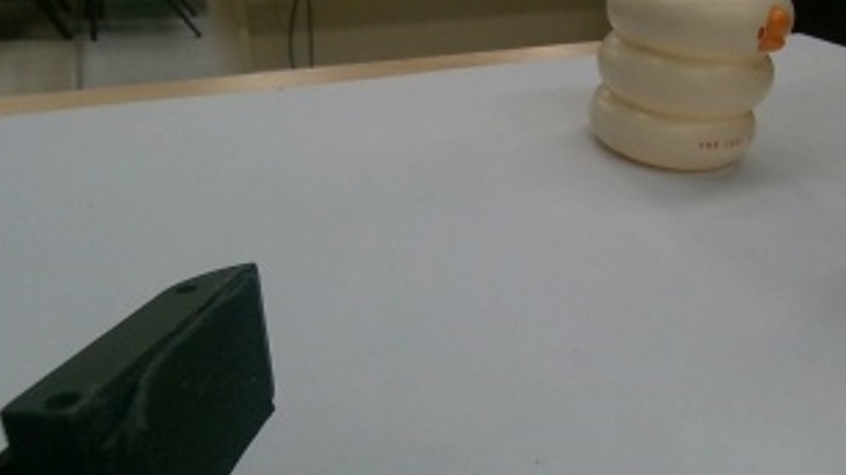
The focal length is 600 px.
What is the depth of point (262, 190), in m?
0.300
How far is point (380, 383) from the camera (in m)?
0.202
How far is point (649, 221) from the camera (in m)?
0.305
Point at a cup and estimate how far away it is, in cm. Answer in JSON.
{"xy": [699, 20], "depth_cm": 30.4}
